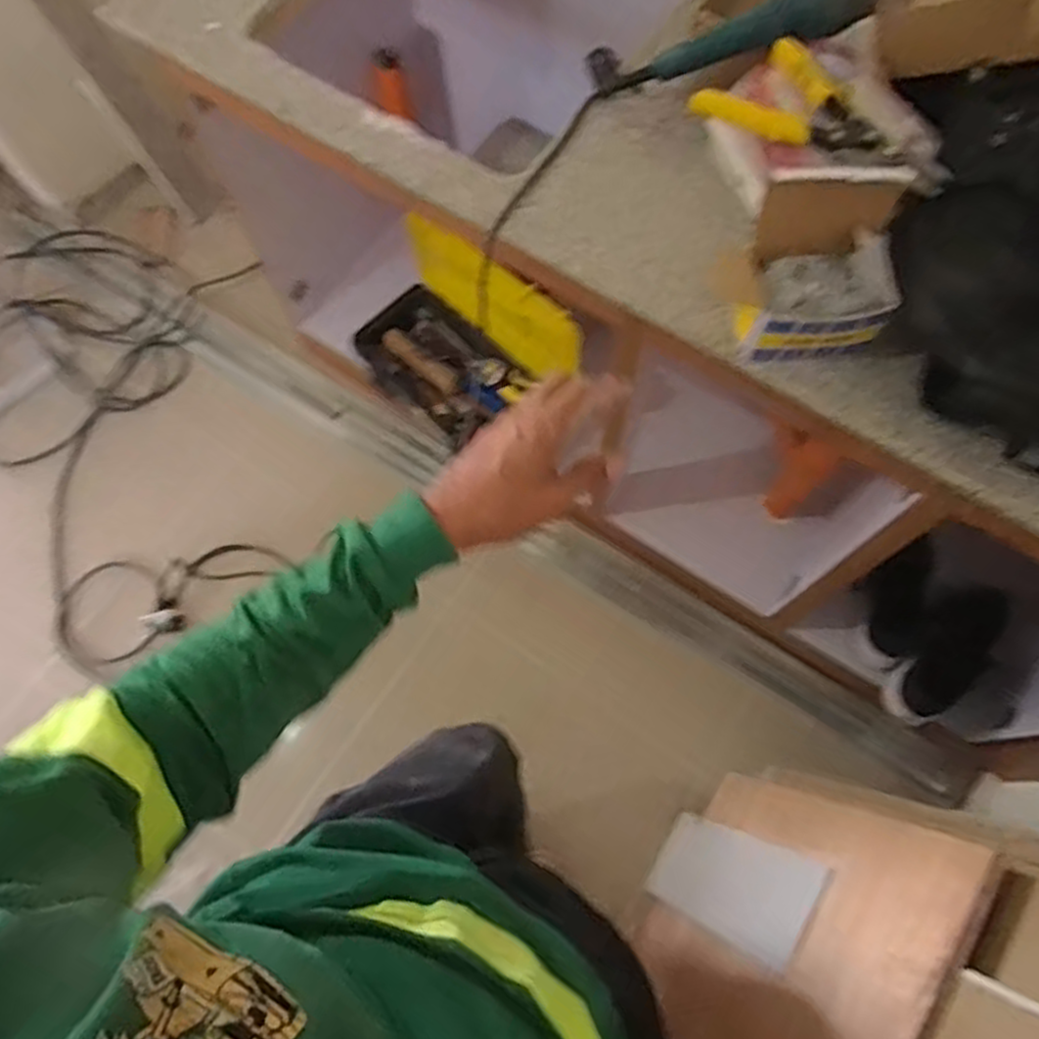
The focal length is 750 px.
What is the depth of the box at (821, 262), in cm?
71.5
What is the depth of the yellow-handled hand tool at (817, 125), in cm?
70.6
